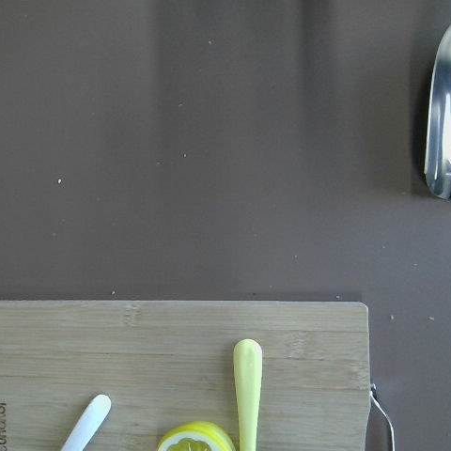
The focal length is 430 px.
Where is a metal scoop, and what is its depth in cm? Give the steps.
Position in the image: (443, 162)
Edge pixels: (444, 35), (444, 198)
Span in the image = 198 - 35 = 163 px
Real span ~ 11.5 cm
Depth = focal length * real span / span in the image = 430 * 11.5 / 163 = 30.3 cm
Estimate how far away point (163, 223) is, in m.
0.372
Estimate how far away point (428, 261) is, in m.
0.337
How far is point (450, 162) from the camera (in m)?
0.317
